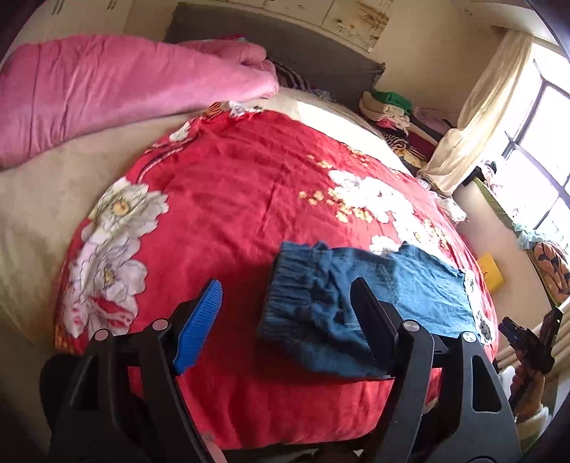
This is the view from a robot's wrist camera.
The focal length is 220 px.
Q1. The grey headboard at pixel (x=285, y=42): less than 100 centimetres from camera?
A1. No.

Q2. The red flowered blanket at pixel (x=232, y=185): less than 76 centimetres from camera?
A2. Yes.

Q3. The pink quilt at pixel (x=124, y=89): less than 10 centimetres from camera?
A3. No.

